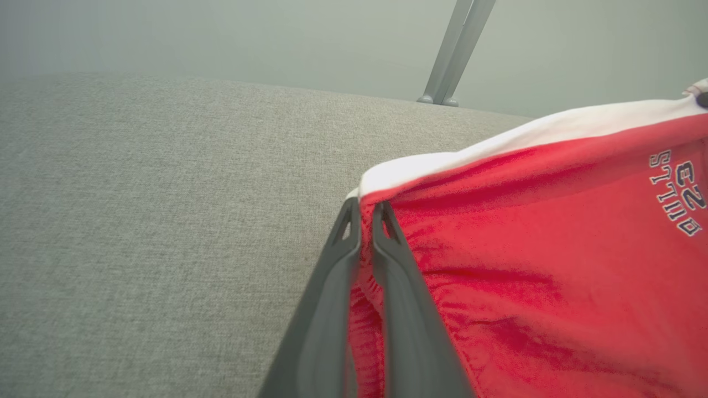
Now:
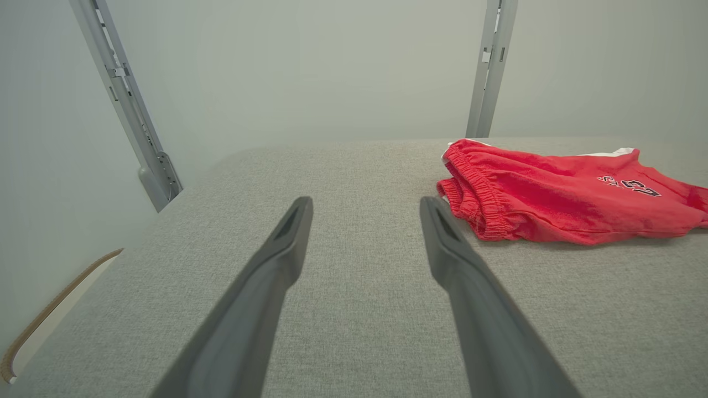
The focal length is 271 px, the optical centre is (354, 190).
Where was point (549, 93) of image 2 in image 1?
[544, 48]
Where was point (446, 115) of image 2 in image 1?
[409, 55]
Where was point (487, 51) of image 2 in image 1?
out of view
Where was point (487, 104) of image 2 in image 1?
[464, 49]
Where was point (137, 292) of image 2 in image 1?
out of view
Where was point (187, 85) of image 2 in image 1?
out of view
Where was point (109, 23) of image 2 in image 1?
out of view
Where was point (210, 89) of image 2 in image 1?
out of view
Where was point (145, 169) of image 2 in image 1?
out of view
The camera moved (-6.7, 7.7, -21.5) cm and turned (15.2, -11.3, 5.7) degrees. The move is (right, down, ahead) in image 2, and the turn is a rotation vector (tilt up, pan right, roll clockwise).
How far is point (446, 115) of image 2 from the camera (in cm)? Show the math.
In image 1: (409, 55)
Lens distortion: small
With the camera's turn undone = (409, 55) rotated by (-15.2, 11.3, -5.7) degrees = (450, 124)
Parallax in y = 124 − 115 = 9 px, too small to triangulate
Depth by eye ≈ 79.5 cm
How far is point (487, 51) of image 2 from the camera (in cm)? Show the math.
In image 1: out of view, so can't triangulate
Depth by eye ≈ 70.4 cm
